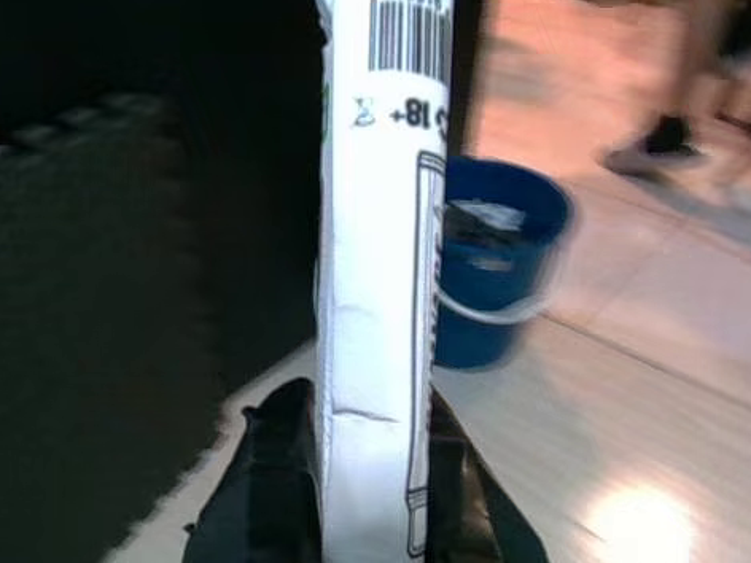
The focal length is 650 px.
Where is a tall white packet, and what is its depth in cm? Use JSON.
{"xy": [385, 3], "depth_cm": 6.6}
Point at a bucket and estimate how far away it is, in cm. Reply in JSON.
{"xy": [495, 287], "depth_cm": 97.0}
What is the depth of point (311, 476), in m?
0.069
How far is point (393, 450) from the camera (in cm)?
6.5
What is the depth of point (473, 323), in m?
1.034
